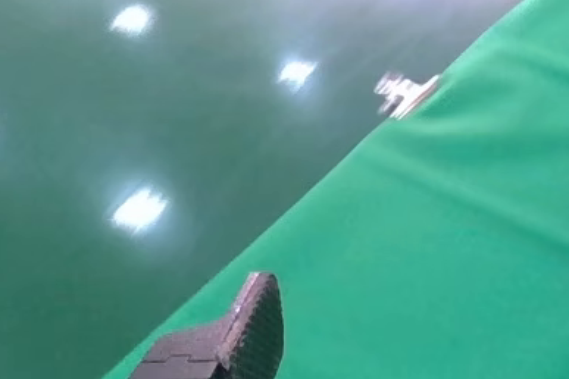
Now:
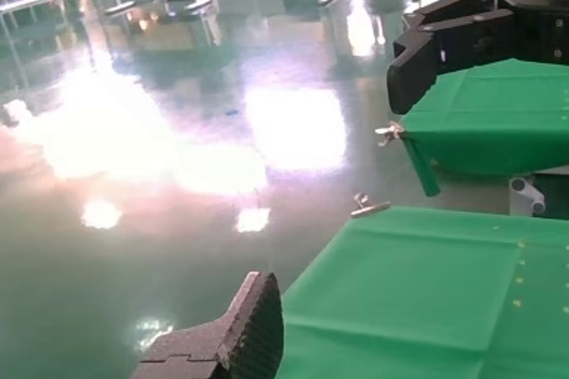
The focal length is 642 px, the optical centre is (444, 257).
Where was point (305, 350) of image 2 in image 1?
[522, 79]
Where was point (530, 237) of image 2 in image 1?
out of view
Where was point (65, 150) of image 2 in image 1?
out of view
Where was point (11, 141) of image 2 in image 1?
out of view
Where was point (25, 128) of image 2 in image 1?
out of view
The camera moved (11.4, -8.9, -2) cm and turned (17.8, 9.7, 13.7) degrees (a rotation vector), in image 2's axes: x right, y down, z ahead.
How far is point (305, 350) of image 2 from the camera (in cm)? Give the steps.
Match in image 1: (522, 79)
Lens distortion: small
Corrected for the turn = (522, 79) rotated by (-17.8, -9.7, -13.7) degrees = (393, 282)
Parallax in x = 393 − 305 = 88 px
Pixels from centre = 393 − 444 = -51 px
Depth = (focal length × move right − pixels from centre × move ahead) ÷ parallax = (642 × 11.4 − (-51) × (-2)) ÷ 88 = (7318.8 − 102) ÷ 88 = 7216.8 ÷ 88 = 82.0 cm
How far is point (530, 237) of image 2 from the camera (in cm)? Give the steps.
Match in image 1: out of view, so can't triangulate
Estimated depth ≈ 103.0 cm
